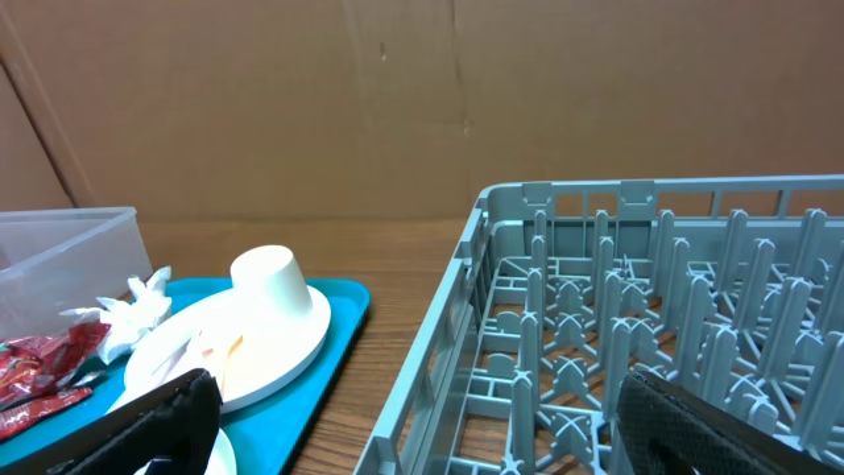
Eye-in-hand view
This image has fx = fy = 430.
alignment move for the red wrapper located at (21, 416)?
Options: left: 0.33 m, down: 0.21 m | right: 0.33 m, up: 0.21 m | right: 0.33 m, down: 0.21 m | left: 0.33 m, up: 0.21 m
left: 0.33 m, down: 0.21 m

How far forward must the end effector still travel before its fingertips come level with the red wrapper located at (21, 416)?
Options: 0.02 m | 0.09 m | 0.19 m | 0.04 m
0.19 m

